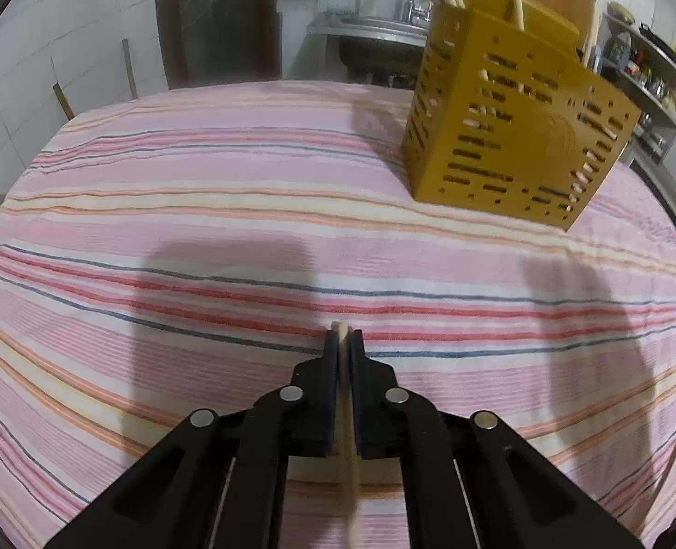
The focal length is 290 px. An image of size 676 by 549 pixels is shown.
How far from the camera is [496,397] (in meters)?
0.11

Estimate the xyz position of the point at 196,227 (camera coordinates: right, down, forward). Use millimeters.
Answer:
(-83, -27, 151)

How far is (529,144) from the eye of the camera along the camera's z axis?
0.13m

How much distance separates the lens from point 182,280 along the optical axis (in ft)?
0.44

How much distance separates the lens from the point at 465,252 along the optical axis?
0.514 feet

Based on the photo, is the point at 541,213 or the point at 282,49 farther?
the point at 282,49

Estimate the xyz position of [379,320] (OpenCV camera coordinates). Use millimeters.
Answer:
(19, 22, 131)

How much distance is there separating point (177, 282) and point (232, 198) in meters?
0.06

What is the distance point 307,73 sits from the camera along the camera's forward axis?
1.14m

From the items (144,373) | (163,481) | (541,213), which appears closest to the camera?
(163,481)

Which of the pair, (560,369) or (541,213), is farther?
(541,213)

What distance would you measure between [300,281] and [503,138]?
0.464 ft

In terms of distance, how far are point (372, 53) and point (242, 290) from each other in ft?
3.05

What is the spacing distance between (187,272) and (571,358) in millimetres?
222

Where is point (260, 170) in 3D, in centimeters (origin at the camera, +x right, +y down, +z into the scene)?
(-5.3, -7.0, 18.0)

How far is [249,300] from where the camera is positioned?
0.13 meters

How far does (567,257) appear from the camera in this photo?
0.537 feet

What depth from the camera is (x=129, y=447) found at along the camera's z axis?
0.09 m

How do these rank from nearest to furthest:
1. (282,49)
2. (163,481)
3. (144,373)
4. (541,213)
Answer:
(163,481) < (144,373) < (541,213) < (282,49)

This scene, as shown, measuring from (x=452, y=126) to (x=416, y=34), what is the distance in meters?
0.83

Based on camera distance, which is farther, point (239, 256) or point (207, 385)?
point (239, 256)

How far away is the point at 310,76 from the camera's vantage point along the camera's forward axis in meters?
1.16

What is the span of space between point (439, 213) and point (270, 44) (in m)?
1.41
